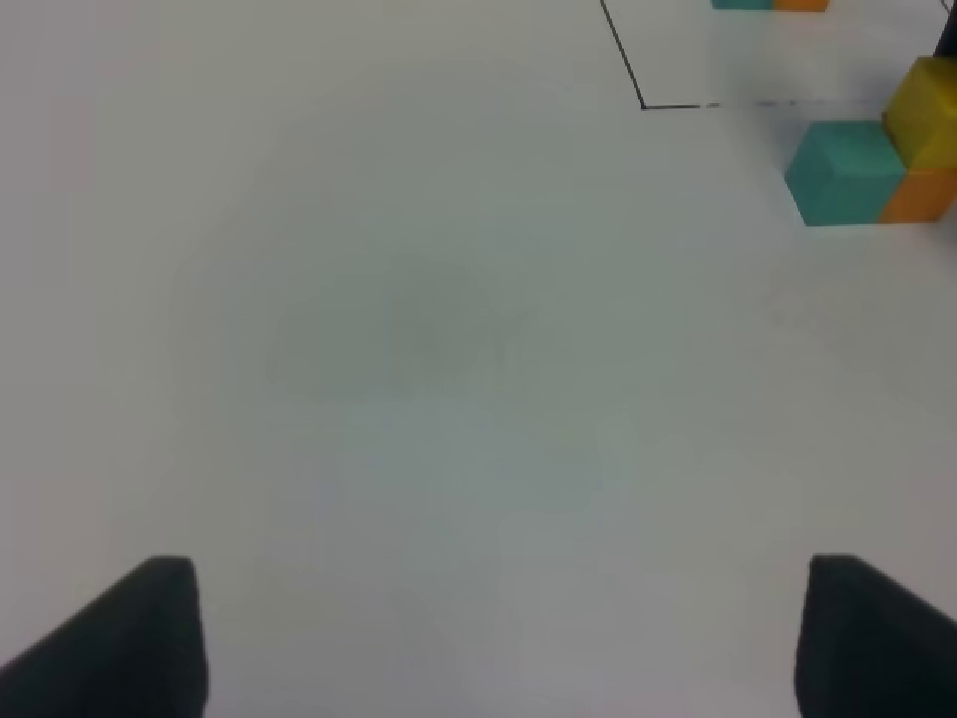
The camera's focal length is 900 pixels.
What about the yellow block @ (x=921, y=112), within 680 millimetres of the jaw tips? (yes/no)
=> yes
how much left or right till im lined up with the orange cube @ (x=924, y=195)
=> For the orange cube @ (x=924, y=195): 233 millimetres right.
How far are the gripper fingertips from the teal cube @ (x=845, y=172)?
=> Approximately 410 millimetres.
